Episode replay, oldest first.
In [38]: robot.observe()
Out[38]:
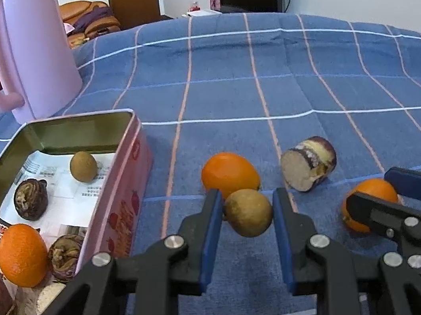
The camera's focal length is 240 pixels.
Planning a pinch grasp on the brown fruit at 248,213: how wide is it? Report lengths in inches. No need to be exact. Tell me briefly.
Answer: Somewhere near 1 inch.
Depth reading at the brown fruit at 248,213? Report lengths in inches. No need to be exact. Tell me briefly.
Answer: It's 4 inches away.
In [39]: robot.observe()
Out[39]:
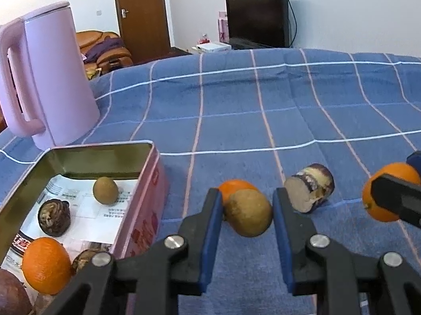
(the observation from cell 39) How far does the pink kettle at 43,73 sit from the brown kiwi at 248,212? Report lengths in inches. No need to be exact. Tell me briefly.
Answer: Around 13 inches, point to point.
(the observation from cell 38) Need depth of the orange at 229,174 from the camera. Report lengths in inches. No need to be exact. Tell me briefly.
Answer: Roughly 6 inches from the viewpoint.
